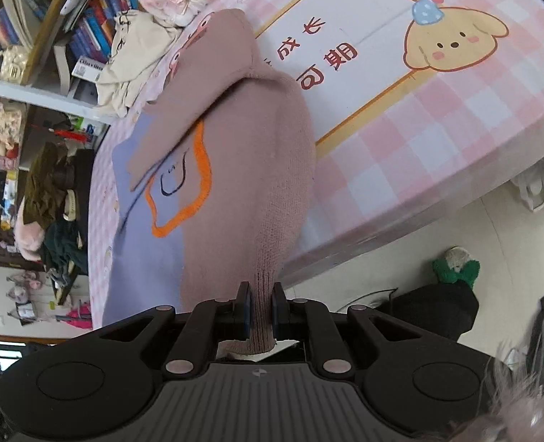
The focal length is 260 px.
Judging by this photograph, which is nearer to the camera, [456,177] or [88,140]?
[456,177]

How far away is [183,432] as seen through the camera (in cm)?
3.5

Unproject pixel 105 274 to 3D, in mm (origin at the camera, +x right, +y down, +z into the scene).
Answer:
(-354, 114, 484)

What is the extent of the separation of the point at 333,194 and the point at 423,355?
0.465ft

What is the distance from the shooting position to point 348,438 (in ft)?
0.114

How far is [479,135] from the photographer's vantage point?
123 millimetres

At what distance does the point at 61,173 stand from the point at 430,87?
3.075ft

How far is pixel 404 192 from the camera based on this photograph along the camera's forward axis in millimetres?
154

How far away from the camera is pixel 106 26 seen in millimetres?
442

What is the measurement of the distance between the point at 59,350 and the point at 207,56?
0.333 meters

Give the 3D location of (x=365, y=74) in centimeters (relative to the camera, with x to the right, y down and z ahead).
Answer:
(7.5, -11.4, 17.9)

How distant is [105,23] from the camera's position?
1.425ft

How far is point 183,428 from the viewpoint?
1.42 inches

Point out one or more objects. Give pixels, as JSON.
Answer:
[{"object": "green toy", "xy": [456, 266]}]

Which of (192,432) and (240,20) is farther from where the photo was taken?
(240,20)

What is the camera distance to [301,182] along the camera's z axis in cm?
16.4

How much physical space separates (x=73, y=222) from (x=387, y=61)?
0.904 meters

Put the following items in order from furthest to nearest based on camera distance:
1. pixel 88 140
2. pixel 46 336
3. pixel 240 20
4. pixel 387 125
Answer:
1. pixel 46 336
2. pixel 88 140
3. pixel 240 20
4. pixel 387 125
